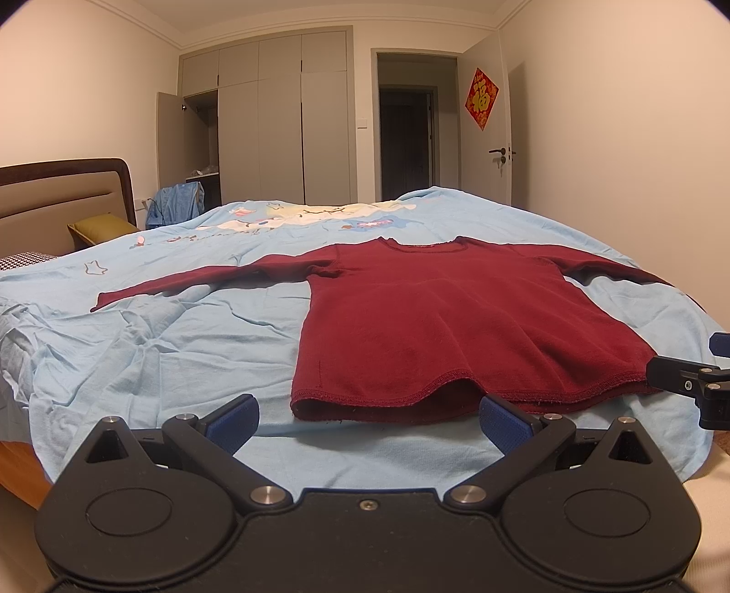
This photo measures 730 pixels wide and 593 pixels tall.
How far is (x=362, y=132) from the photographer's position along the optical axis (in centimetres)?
273.9

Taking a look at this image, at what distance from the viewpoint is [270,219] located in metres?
1.441

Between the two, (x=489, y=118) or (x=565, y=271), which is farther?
(x=489, y=118)

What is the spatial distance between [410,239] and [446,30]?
3.050m

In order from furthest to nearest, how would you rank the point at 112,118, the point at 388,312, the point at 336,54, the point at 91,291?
1. the point at 336,54
2. the point at 112,118
3. the point at 91,291
4. the point at 388,312

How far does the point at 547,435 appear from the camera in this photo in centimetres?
8.2

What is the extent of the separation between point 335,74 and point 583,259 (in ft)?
9.717

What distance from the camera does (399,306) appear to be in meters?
0.356

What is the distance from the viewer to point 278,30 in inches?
90.41

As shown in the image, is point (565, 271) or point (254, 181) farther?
point (254, 181)

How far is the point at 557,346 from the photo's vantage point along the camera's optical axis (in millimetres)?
293

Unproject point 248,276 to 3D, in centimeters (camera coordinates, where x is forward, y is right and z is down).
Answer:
(50.8, -19.4, -6.0)

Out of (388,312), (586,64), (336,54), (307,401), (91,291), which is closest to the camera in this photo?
(307,401)

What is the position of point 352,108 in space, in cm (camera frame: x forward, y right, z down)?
(265.2, -17.9, -183.5)

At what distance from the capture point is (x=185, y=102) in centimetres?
256.1

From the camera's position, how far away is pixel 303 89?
254.9 centimetres

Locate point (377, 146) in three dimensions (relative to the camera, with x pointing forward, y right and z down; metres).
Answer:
(2.806, 0.037, -1.508)

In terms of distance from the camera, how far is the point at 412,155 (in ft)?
13.774

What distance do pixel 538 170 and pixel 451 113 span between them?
1.935 metres

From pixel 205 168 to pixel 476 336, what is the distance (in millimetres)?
3779

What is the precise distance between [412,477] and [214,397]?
163 mm

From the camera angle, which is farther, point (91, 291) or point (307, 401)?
point (91, 291)

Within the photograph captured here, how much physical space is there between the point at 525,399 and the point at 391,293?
19.8 centimetres
